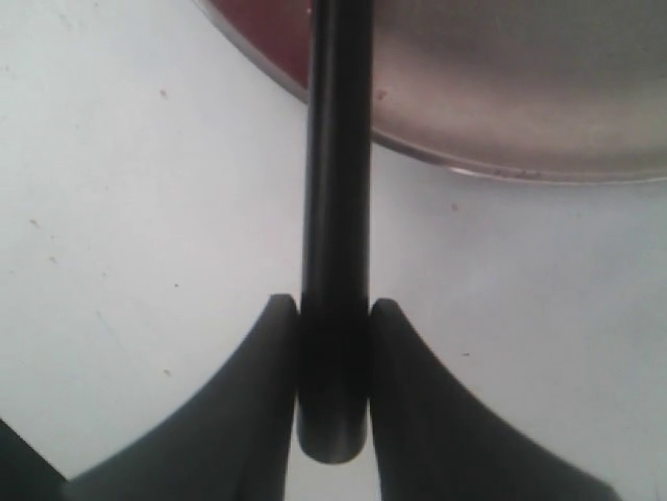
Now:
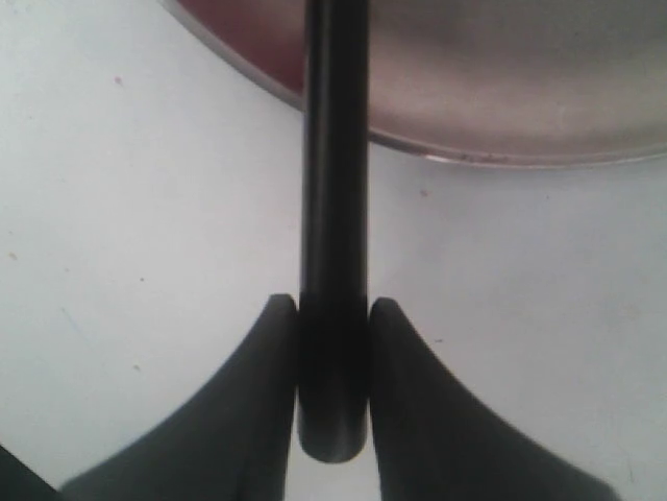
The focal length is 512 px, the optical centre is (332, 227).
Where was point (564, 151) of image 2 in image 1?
[596, 169]
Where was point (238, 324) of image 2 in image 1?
hidden
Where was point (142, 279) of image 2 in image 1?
[171, 283]
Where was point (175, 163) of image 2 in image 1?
[208, 171]
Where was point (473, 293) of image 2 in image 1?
[500, 308]
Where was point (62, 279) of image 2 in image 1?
[94, 281]
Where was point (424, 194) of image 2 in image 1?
[453, 208]
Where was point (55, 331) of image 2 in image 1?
[85, 332]
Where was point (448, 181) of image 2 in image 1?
[477, 195]
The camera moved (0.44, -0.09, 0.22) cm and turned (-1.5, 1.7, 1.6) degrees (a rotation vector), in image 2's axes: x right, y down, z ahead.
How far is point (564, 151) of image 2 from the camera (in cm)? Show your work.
In image 1: (596, 169)
Lens distortion: small
Corrected for the turn = (596, 169) rotated by (1.5, -1.7, -1.6) degrees = (576, 149)
Parallax in x = 576 − 564 = 12 px
Pixels from centre = 576 − 332 = 244 px
Depth = (focal length × move right − pixels from centre × move ahead) / parallax = (512 × 0.44 − 244 × 0.22) / 12 = (225.28 − 53.68) / 12 = 171.6 / 12 = 14.3 cm
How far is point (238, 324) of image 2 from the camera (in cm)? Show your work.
In image 1: hidden, so can't triangulate
Depth ≈ 18.2 cm
